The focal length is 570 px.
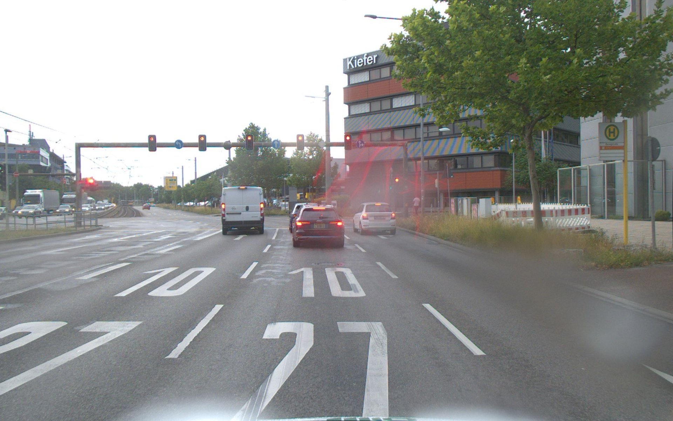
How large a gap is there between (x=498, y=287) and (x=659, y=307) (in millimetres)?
2723

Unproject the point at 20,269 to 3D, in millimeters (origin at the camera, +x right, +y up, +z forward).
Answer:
(-7284, -1341, 12833)

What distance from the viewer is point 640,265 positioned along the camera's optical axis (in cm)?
1293

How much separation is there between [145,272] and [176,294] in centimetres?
300

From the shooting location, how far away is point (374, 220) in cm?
2593

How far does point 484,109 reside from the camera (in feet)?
62.2

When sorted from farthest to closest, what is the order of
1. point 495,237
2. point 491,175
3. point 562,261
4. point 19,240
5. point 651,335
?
point 491,175 > point 19,240 > point 495,237 > point 562,261 > point 651,335

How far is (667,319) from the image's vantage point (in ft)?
25.2

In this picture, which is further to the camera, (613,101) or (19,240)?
(19,240)

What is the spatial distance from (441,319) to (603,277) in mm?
5457

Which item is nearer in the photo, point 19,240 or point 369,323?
point 369,323

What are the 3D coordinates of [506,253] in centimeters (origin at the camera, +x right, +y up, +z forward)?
(448, -120, 1540)

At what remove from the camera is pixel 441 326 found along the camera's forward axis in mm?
7154

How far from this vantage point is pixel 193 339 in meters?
6.35

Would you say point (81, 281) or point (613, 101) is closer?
point (81, 281)

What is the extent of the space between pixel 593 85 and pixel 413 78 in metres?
5.29

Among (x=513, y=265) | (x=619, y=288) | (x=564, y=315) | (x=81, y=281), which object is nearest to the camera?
(x=564, y=315)

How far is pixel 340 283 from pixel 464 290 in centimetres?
235

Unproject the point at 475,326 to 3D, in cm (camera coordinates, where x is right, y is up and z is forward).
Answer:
(167, -143, 710)

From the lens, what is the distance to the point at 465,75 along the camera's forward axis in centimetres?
1464

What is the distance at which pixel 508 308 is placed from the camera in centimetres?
832

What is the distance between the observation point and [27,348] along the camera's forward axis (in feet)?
19.1

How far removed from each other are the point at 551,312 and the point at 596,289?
8.54 feet
